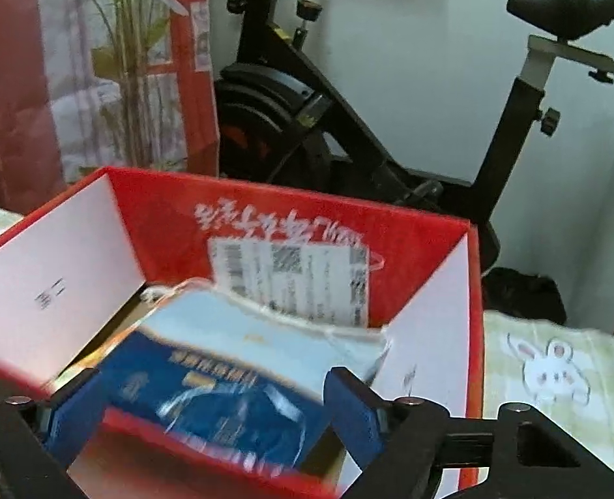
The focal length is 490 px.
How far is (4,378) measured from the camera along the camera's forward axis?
18.4 cm

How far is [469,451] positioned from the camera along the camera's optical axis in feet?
0.292

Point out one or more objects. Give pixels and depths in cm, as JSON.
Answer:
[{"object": "red cardboard box", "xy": [476, 328], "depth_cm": 23.9}, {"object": "soft blue-and-pale-blue packet", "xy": [238, 367], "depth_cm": 29.5}, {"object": "exercise bike", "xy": [348, 121], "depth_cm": 100.9}]

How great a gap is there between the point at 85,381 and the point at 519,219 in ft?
4.110

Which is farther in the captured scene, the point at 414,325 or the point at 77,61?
the point at 77,61

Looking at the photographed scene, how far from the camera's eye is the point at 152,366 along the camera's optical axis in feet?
0.931

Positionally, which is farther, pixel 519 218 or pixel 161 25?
pixel 519 218

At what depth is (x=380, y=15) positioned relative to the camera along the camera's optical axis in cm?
112.4

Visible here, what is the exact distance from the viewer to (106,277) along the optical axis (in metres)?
0.386

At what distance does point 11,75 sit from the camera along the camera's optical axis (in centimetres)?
58.0

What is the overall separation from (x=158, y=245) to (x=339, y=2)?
100.6cm

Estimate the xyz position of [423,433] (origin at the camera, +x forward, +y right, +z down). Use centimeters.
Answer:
(8.6, 2.3, 3.4)

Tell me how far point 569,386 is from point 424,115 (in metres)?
0.934

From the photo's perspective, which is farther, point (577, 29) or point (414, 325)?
point (577, 29)

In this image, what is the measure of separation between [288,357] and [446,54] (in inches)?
39.88

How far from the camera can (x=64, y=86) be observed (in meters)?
0.676

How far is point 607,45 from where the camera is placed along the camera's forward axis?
0.886 meters

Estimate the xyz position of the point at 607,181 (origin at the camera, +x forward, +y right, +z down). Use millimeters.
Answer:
(1027, 752, -166)
